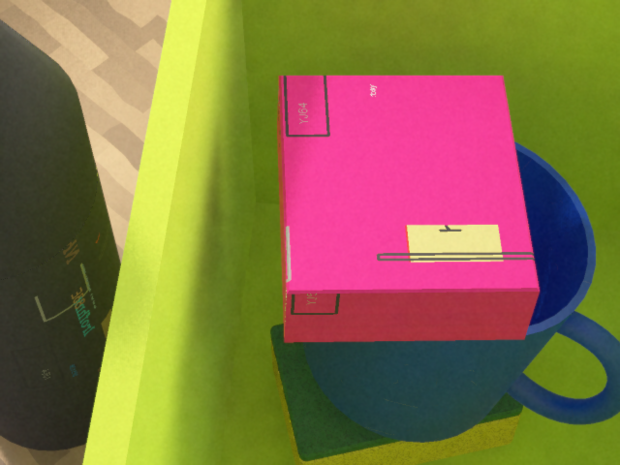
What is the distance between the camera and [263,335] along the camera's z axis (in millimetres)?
607

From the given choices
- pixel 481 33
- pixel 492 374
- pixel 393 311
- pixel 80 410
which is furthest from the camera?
pixel 80 410

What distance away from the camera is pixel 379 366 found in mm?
492

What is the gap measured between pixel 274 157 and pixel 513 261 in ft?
0.68

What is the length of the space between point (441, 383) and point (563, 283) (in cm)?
6.1

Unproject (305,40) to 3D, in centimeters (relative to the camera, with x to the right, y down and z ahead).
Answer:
(-0.2, -7.6, 53.5)

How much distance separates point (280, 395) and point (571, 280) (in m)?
0.15

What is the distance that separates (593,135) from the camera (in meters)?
0.57

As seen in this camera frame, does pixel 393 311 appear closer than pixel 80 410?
Yes

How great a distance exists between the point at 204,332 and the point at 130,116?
0.697 ft

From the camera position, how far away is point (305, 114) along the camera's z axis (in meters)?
0.46

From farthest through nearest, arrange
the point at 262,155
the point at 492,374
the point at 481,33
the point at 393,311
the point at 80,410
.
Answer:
the point at 262,155
the point at 80,410
the point at 481,33
the point at 492,374
the point at 393,311

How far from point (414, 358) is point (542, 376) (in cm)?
13.7

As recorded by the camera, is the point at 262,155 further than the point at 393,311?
Yes

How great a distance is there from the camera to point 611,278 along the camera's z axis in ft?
2.04

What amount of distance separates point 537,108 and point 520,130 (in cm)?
1.7

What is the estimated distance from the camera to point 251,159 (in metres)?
0.60

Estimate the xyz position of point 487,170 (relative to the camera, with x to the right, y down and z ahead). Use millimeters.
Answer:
(58, -20, 445)

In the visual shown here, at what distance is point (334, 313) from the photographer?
16.65 inches

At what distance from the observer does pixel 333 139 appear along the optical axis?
45.0cm

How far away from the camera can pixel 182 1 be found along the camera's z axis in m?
0.42

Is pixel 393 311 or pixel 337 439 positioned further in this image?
pixel 337 439

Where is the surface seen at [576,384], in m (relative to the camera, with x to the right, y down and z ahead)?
(0.116, 0.066, 0.595)
